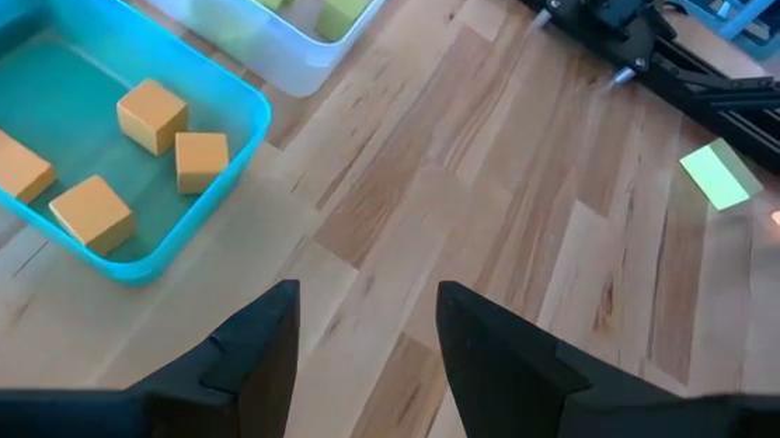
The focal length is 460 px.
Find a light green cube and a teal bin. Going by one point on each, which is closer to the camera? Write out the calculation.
Light green cube: pixel (716, 169), depth ≈ 43.8 cm
Teal bin: pixel (17, 44), depth ≈ 29.7 cm
Comparison: 29.7 < 43.8
Answer: teal bin
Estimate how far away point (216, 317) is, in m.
0.27
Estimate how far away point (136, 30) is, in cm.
27.1
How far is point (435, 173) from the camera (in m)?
0.36
